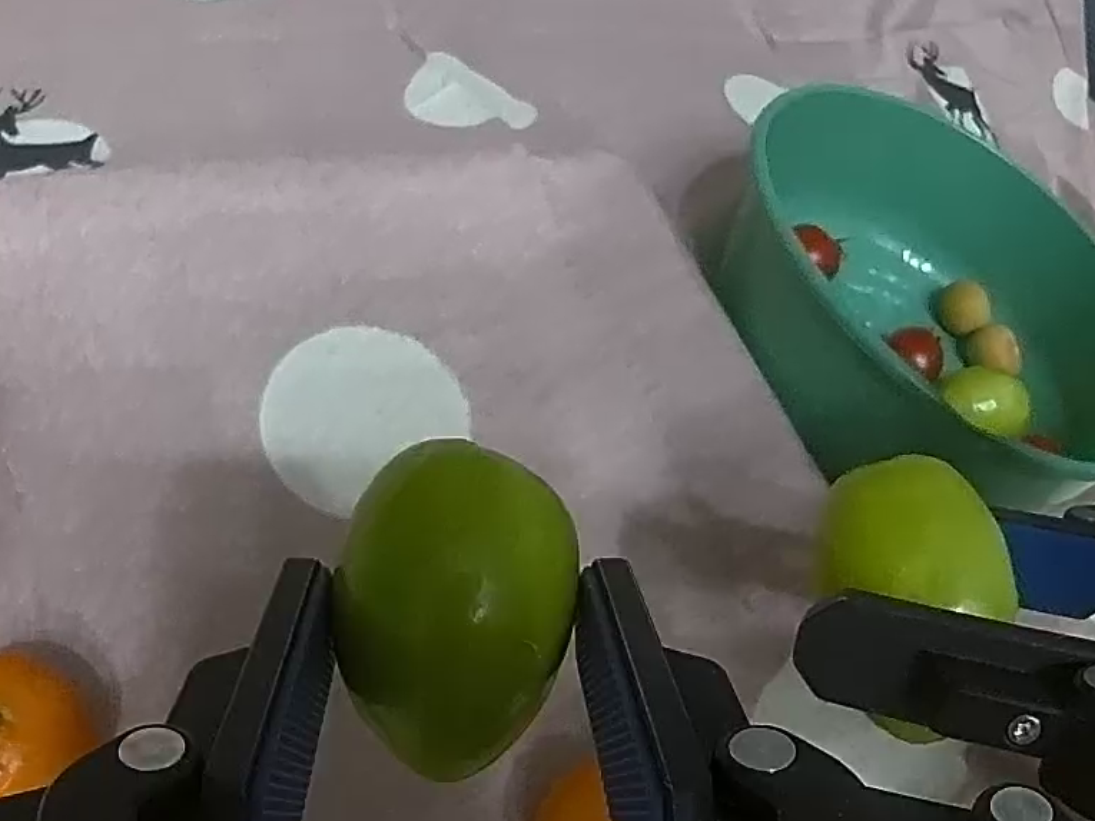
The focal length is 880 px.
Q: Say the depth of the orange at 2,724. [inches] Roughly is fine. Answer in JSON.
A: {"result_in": 7}
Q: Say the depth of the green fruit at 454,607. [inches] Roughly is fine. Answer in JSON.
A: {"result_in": 4}
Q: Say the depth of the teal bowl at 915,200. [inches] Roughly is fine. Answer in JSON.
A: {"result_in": 15}
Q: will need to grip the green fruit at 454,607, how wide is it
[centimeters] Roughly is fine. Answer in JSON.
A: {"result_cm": 3}
